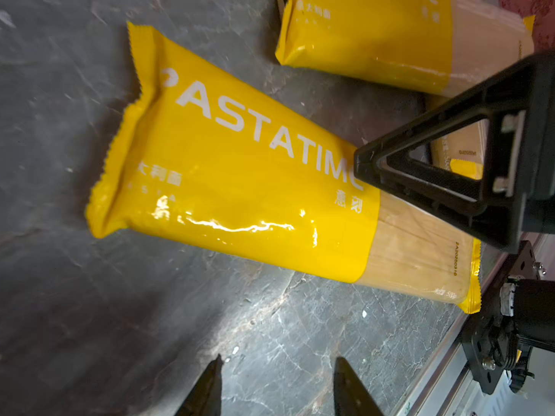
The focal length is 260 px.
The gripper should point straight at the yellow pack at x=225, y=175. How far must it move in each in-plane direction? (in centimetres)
left: 2.2, then up: 5.5
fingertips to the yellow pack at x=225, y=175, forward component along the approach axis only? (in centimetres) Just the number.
5.4
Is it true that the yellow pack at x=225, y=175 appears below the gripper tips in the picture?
no
